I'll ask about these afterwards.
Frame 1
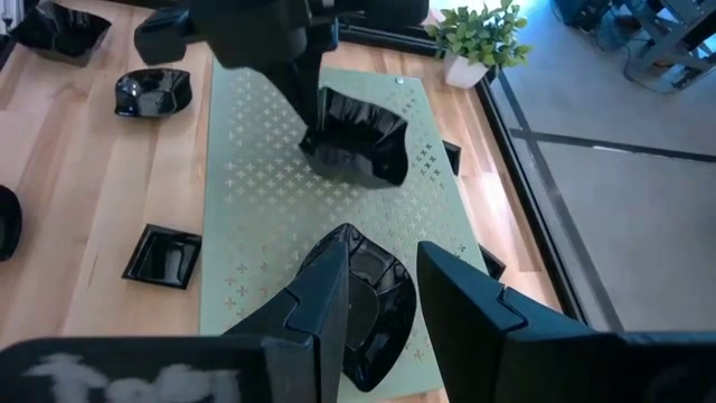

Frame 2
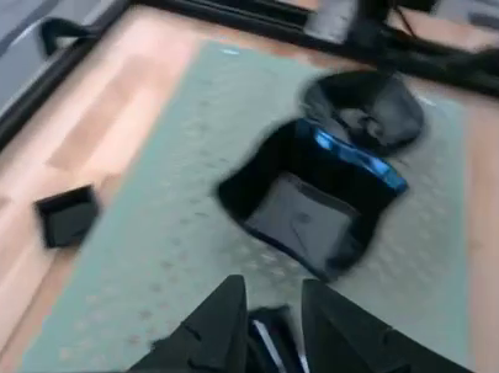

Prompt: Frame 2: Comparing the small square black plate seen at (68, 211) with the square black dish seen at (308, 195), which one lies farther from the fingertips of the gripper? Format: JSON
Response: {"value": "small square black plate"}

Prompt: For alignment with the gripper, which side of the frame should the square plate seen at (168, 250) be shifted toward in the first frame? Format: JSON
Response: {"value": "right"}

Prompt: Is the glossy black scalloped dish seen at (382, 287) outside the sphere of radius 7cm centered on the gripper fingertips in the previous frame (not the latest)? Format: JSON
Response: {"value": true}

